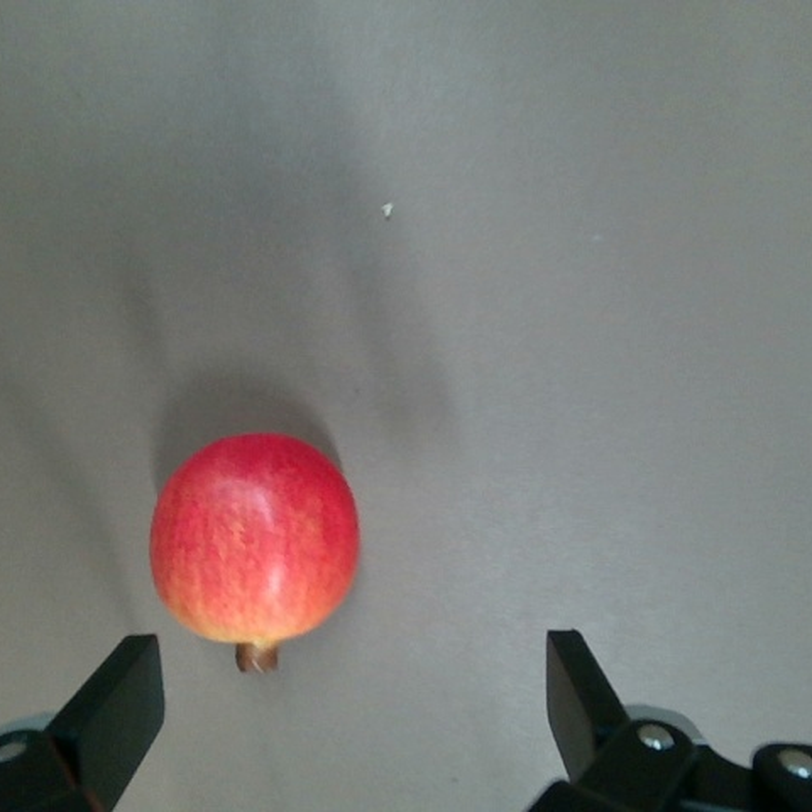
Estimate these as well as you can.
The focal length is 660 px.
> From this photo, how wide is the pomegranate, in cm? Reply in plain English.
The width of the pomegranate is 7.5 cm.
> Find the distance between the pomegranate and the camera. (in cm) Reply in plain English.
The pomegranate lies at roughly 21.3 cm from the camera.
